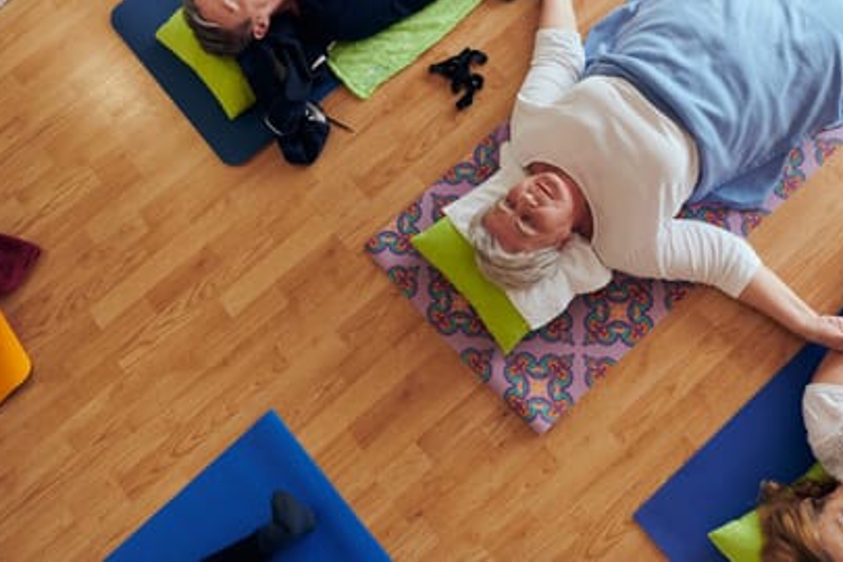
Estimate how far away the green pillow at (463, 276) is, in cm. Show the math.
Opposite edges: (427, 228), (522, 339)
Real size: about 30.9 cm
Apparent size = sqrt((522 - 427)^2 + (339 - 228)^2) = 146 px
Focal length: about 810 px
Depth = focal length * real size / apparent size = 810 * 30.9 / 146 = 171.4 cm
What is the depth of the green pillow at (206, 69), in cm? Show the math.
Opposite edges: (168, 18), (250, 108)
Real size: about 29.1 cm
Apparent size = sqrt((250 - 168)^2 + (108 - 18)^2) = 122 px
Depth = focal length * real size / apparent size = 810 * 29.1 / 122 = 193.2 cm
